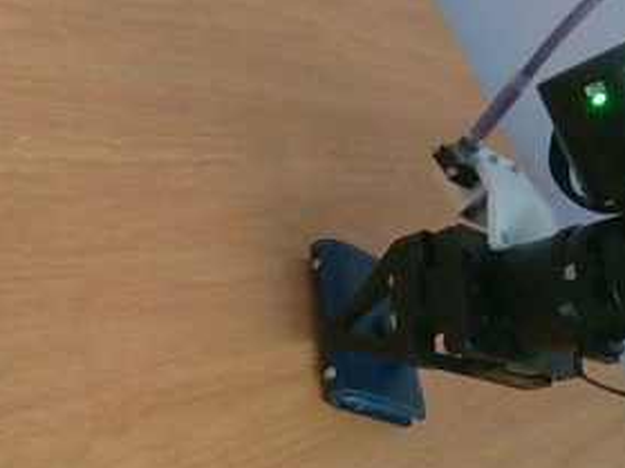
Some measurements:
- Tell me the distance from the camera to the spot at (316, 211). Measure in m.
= 0.595
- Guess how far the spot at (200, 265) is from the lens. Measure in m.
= 0.490
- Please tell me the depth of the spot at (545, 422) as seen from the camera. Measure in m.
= 0.659
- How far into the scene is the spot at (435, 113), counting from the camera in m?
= 0.786
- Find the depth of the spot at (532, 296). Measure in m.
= 0.431
